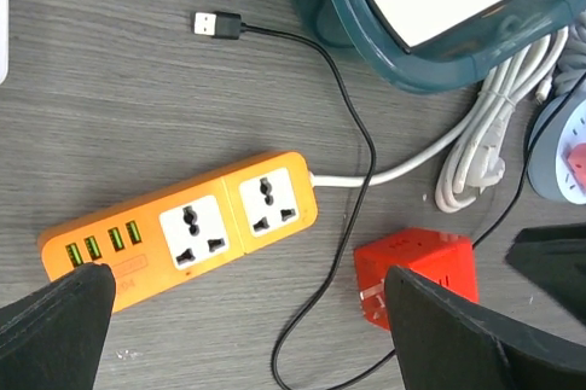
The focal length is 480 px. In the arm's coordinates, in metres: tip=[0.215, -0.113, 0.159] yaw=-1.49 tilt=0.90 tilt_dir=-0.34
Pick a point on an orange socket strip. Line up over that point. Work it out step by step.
Orange socket strip: at (162, 238)
Spot straight below the gripper: (149, 235)
Error right in the picture: about 0.007 m
Error up in the picture: about -0.003 m
Picture right, in the arm's axes = (cos(yaw), sin(yaw)) = (cos(-1.49), sin(-1.49)) = (0.081, -0.997)
Picture up, in the arm's axes = (-sin(yaw), cos(yaw)) = (0.997, 0.081)
Move = error right * picture right + error up * picture up = 0.007 * (0.081, -0.997) + (-0.003) * (0.997, 0.081) = (-0.002, -0.007) m
Goal = tip + move = (0.215, -0.113) + (-0.002, -0.007) = (0.213, -0.120) m
Length of the move = sqrt((-0.002)^2 + (-0.007)^2) = 0.007 m
Lined up already (within 0.02 m)? 0.007 < 0.02, so yes
